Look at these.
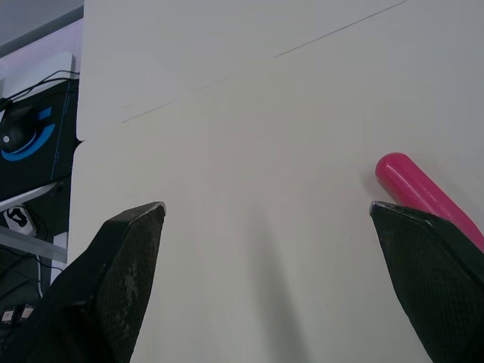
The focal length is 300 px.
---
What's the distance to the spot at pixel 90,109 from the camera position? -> 361 millimetres
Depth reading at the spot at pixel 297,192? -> 212 millimetres
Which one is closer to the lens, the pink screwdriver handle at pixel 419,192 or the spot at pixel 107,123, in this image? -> the pink screwdriver handle at pixel 419,192
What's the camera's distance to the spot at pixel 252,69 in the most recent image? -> 299 millimetres
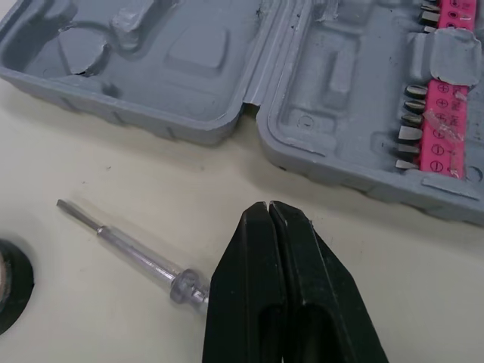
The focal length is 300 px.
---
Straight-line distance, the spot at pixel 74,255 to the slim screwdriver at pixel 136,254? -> 27 millimetres
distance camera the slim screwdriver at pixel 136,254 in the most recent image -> 122 millimetres
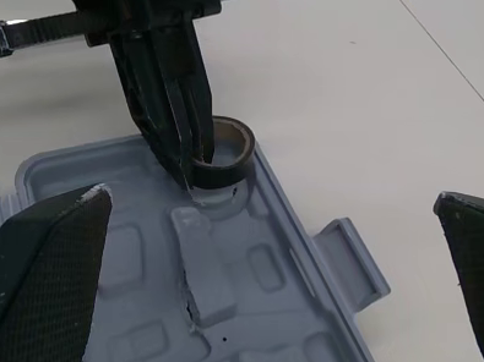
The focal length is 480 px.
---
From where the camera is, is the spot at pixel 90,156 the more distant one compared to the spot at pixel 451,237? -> yes
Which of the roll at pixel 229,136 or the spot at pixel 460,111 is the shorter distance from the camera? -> the roll at pixel 229,136
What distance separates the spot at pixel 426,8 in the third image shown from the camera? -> 409 millimetres
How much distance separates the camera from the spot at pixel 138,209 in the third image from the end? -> 92 millimetres
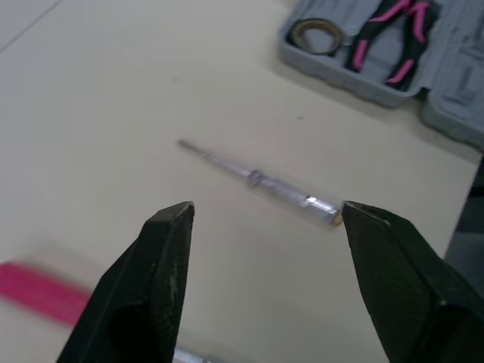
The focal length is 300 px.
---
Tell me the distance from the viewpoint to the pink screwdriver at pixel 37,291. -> 174 millimetres
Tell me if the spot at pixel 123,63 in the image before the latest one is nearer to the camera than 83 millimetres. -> no
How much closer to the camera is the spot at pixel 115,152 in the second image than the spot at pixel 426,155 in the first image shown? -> 60 millimetres
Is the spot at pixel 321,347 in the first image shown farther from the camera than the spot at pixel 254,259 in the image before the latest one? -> no
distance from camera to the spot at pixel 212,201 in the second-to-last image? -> 239 millimetres
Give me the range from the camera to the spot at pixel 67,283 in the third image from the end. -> 118 millimetres
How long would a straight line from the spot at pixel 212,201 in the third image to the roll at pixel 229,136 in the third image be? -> 34 millimetres
